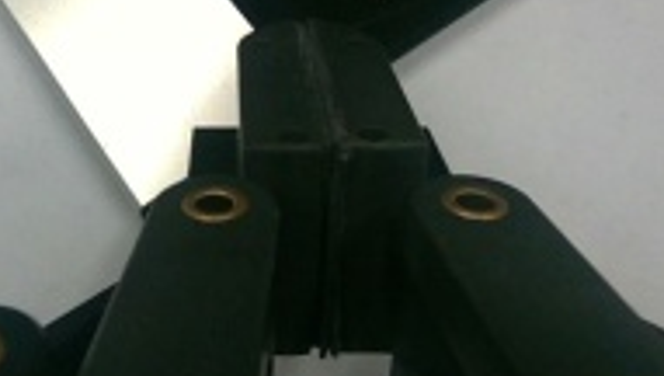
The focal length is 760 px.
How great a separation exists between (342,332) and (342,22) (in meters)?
0.047

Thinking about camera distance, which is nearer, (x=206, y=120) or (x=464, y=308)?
(x=464, y=308)

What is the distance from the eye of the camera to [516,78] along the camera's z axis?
0.119 m

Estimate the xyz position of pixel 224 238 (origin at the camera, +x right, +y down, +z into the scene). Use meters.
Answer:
(-0.010, 0.004, 0.068)

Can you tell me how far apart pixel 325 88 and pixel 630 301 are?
0.052 metres

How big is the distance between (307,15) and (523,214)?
0.160 feet

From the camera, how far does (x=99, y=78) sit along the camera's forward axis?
0.366 ft

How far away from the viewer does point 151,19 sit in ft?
0.350

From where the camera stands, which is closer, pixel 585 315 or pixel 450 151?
pixel 585 315

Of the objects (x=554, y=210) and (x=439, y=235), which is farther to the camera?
(x=554, y=210)

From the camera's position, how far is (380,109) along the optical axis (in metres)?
0.083

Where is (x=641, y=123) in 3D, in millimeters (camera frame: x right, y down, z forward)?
(46, -10, 118)

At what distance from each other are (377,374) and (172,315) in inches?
1.83

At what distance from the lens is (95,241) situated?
0.103 metres

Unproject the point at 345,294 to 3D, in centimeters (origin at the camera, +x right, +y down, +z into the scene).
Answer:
(0.1, 1.1, 8.2)

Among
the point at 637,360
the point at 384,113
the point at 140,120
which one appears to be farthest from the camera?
the point at 140,120

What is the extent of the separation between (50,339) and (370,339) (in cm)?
3.5

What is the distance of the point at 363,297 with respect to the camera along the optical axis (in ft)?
0.270

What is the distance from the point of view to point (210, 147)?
0.287 feet

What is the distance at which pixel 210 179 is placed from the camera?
0.248ft

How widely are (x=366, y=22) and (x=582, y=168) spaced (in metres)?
0.038

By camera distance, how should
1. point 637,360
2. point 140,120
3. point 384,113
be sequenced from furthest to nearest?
point 140,120 > point 384,113 > point 637,360

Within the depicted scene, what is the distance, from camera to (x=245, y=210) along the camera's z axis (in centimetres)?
7.2
